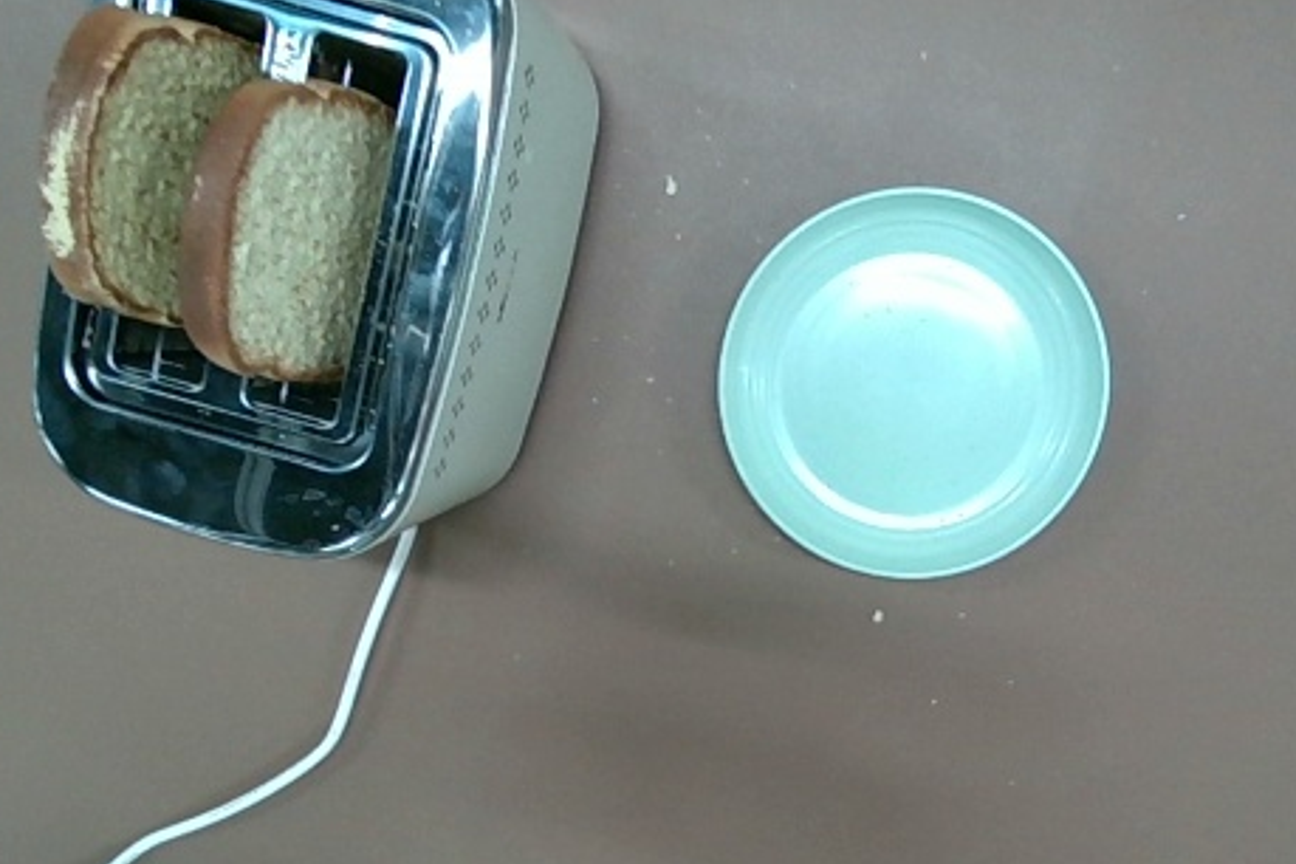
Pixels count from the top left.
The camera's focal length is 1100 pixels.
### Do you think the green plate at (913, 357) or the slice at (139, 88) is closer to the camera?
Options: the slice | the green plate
the slice

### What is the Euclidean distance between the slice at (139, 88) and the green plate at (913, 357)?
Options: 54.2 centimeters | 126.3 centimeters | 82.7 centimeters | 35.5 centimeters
35.5 centimeters

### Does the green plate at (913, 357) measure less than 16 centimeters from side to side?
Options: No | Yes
No

